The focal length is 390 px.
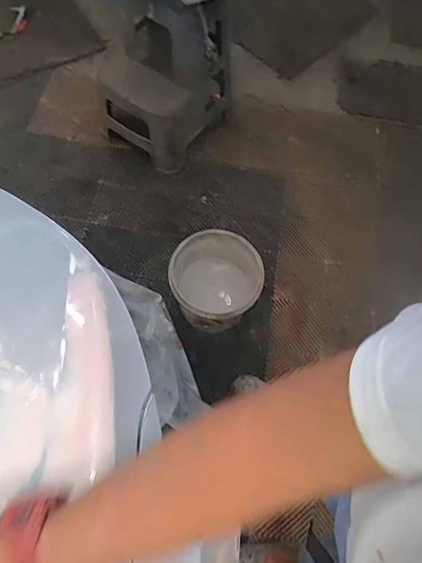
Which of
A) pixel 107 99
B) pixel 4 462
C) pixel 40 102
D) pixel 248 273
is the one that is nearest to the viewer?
pixel 4 462

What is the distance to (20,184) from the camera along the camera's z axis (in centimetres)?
165.4

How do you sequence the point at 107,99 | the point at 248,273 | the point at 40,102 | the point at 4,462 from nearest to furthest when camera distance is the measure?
the point at 4,462 → the point at 248,273 → the point at 107,99 → the point at 40,102

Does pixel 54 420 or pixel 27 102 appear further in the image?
pixel 27 102

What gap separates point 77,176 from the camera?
1682 millimetres

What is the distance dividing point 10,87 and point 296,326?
5.597 feet

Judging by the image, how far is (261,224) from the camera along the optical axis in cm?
171.9

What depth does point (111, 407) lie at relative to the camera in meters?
0.569

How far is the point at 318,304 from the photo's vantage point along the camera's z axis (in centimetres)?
152.7

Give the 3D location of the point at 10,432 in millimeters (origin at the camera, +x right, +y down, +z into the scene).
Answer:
(-258, 195, 505)

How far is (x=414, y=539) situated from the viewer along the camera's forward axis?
1.001 ft

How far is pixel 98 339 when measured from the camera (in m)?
0.631

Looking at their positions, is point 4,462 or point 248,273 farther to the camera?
point 248,273

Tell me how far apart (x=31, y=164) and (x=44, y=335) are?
1.345 meters

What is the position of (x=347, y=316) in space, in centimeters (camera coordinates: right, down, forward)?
(52.9, 13.4, 150.2)

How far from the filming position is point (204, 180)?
1672 mm

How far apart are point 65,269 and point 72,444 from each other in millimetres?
298

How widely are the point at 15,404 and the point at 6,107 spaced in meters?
1.811

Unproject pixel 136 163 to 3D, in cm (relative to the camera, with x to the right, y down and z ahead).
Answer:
(-34.0, -53.7, 177.1)

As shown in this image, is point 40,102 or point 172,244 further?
point 40,102

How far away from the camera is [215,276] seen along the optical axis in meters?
1.412

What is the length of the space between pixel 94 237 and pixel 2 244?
95.9 centimetres

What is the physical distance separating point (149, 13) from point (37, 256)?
1.149 meters
